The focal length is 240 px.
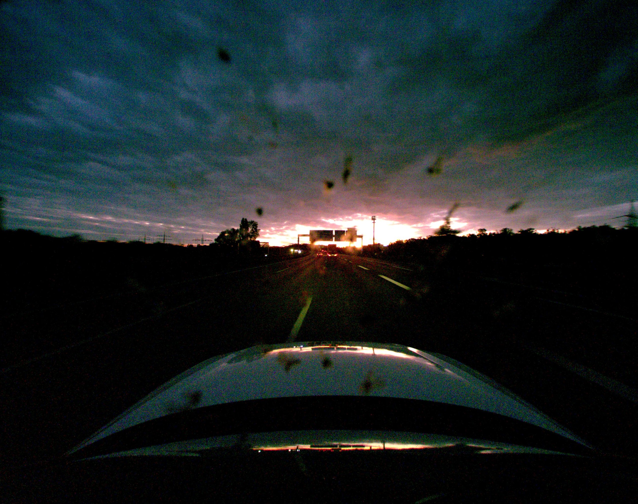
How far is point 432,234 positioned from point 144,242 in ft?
195

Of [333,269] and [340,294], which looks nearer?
[340,294]

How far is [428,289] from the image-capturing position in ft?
31.2

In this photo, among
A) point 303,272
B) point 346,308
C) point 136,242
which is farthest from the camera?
point 136,242

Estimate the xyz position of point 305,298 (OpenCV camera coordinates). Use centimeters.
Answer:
(-58, 157, 792)

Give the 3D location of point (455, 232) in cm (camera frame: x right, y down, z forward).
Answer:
(1888, -247, 3399)

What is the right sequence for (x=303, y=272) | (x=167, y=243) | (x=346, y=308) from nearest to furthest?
(x=346, y=308) → (x=303, y=272) → (x=167, y=243)

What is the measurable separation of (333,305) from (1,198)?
5555 centimetres

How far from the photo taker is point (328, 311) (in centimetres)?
617

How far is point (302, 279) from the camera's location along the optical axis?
13.6 metres

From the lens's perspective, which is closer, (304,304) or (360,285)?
(304,304)

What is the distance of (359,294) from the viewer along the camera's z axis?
28.2 ft

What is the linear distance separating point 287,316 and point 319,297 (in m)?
2.35

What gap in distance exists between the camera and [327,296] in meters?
8.27

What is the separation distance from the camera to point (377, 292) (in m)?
8.97

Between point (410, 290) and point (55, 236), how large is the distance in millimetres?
50047

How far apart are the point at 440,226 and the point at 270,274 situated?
28150mm

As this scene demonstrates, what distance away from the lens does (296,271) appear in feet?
65.6

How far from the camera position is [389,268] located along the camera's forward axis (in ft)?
73.5

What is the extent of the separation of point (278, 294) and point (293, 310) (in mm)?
2641

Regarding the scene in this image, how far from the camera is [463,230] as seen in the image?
3479 centimetres

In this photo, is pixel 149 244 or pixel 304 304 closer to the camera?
pixel 304 304

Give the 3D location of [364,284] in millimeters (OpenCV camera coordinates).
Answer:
(1934, 1576, 11355)
